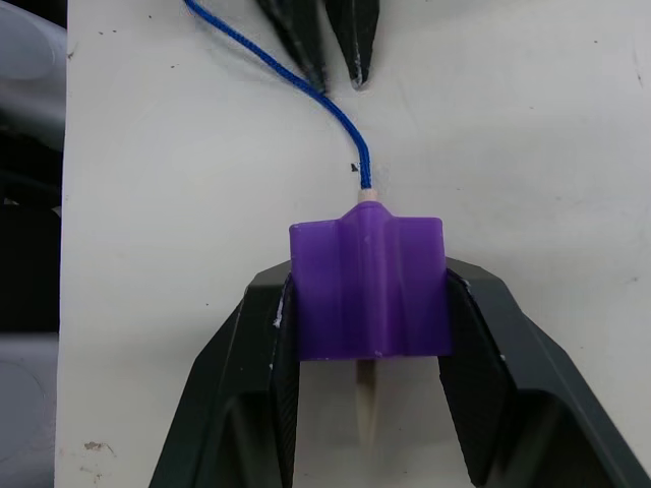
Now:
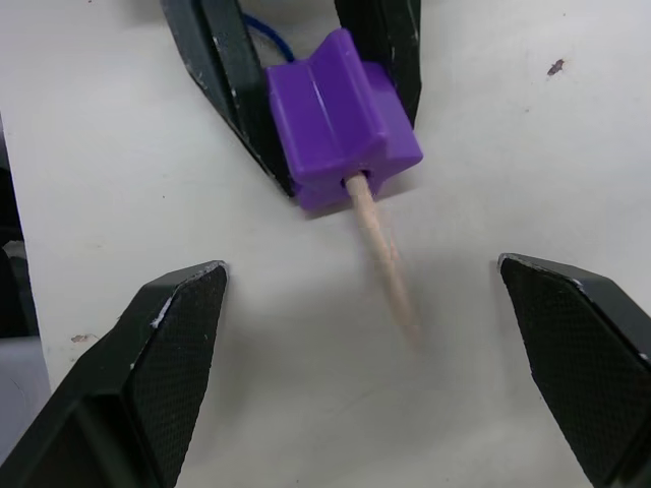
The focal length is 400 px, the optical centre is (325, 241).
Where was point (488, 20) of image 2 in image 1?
[609, 158]
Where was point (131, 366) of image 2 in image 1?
on the gripper
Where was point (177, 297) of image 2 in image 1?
on the gripper
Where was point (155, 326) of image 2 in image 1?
on the gripper
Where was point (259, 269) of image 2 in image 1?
hidden
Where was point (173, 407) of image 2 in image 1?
on the gripper
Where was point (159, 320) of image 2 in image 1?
on the gripper
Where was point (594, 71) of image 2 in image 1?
out of view
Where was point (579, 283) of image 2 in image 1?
on the gripper
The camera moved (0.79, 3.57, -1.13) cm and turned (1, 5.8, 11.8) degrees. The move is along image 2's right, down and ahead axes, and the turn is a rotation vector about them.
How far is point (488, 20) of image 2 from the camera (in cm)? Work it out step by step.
In image 1: (609, 158)
Lens distortion: small
Without the rotation = (609, 158) rotated by (-1, -5.8, -11.8) degrees = (531, 121)
Disparity in y = 121 − 20 = 101 px
Pixels from centre = 121 − 241 = -120 px
Depth = (focal length × move down − pixels from centre × move ahead) ÷ disparity = (400 × 3.57 − (-120) × (-1.13)) ÷ 101 = (1428 − 135.6) ÷ 101 = 1292.4 ÷ 101 = 12.8 cm
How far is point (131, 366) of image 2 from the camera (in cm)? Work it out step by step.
In image 1: it moves with the camera, so can't triangulate
Estimated depth ≈ 5.8 cm
